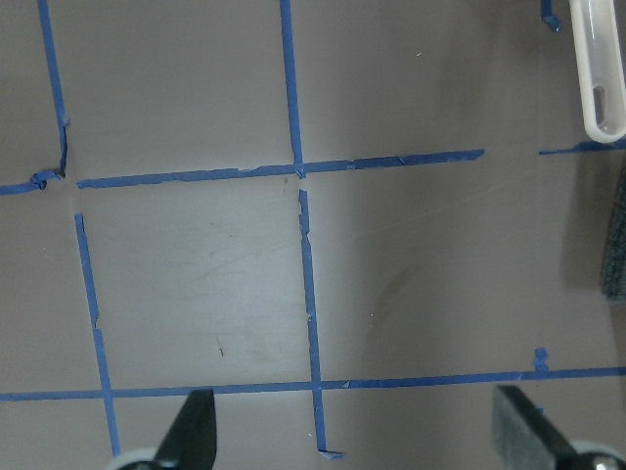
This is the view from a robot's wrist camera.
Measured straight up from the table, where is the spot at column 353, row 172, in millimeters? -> About 0mm.
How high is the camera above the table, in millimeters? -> About 470mm.
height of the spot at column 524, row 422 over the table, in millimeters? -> About 356mm.
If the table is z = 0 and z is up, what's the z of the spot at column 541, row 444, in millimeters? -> About 366mm.
